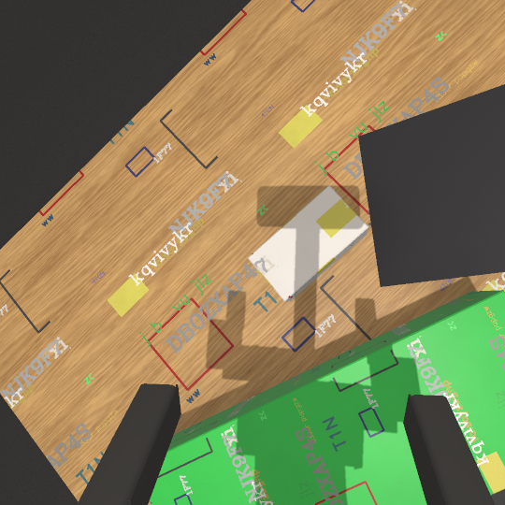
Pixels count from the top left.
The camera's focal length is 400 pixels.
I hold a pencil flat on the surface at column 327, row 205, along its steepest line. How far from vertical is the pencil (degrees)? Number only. 90
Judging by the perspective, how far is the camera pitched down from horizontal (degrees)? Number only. 75
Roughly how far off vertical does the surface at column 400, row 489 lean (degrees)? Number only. 90
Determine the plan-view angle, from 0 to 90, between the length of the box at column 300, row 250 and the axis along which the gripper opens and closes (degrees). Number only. 43
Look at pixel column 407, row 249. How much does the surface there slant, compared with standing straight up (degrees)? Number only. 64
